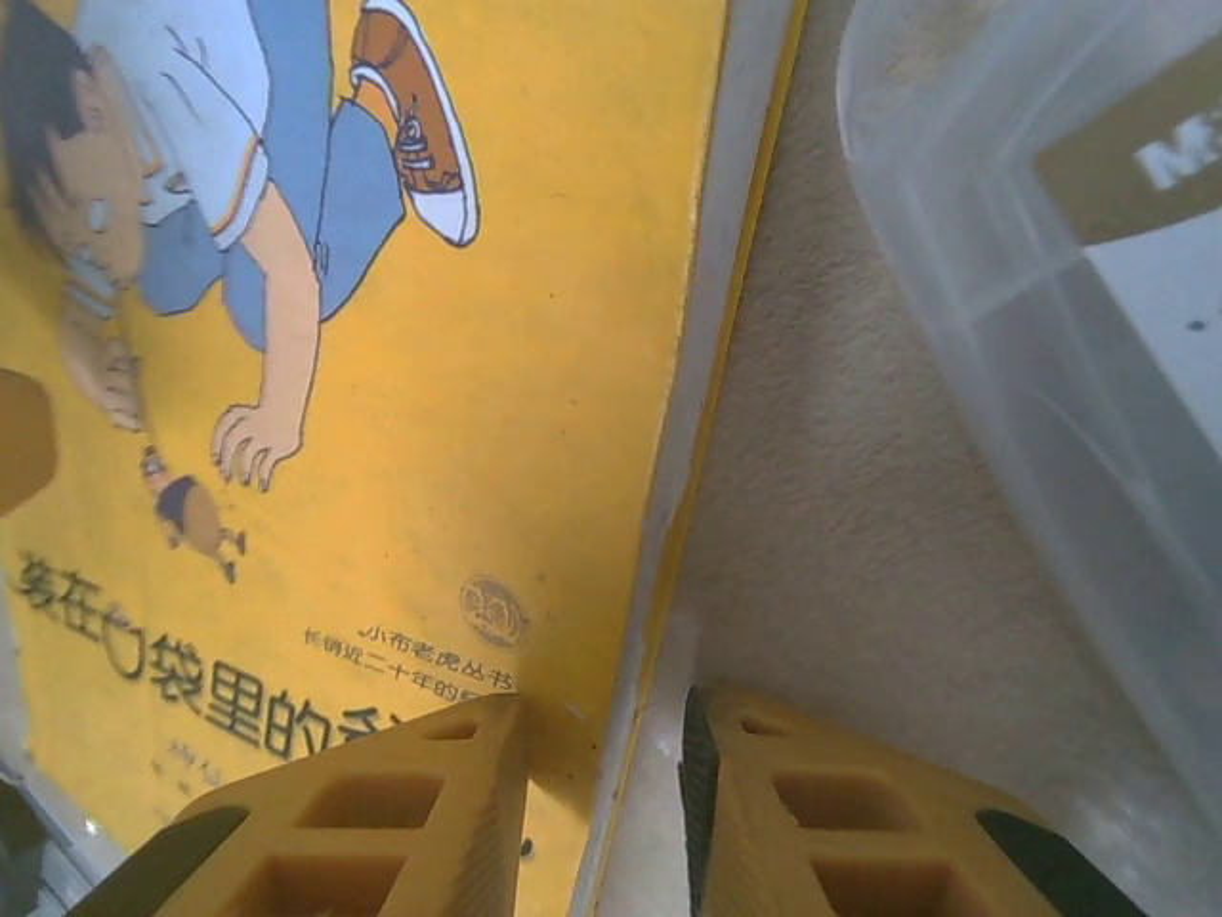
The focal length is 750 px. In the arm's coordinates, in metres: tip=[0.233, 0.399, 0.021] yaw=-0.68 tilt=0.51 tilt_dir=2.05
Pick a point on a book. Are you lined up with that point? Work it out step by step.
Book: at (440, 344)
Where the gripper would land: (612, 725)
Error right in the image ≈ -0.019 m
Error up in the image ≈ 0.047 m
Image right, in the arm's axes = (cos(yaw), sin(yaw)) = (cos(-0.68), sin(-0.68)) = (0.778, -0.629)
Image up, in the arm's axes = (-sin(yaw), cos(yaw)) = (0.629, 0.778)
Move = error right × image right + error up × image up = -0.019 × (0.778, -0.629) + 0.047 × (0.629, 0.778) = (0.015, 0.049) m
Target = tip + move = (0.233, 0.399) + (0.015, 0.049) = (0.248, 0.448) m
Distance to move = √(0.015² + 0.049²) = 0.051 m
Lined up (within 0.02 m)? 0.051 ≥ 0.02, so no
